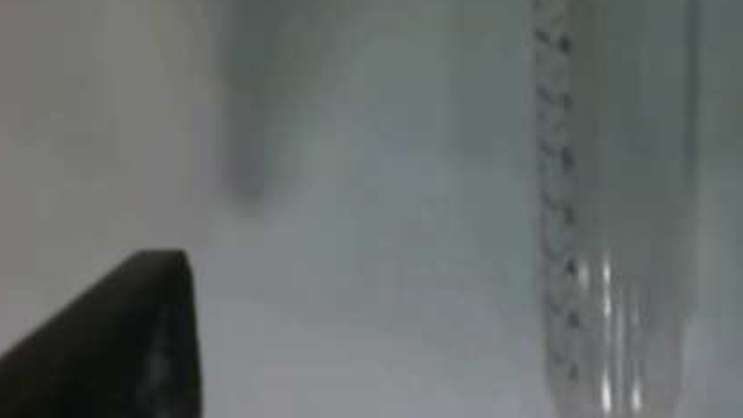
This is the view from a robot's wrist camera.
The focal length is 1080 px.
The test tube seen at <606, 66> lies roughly 3.0 centimeters from the fingertips.
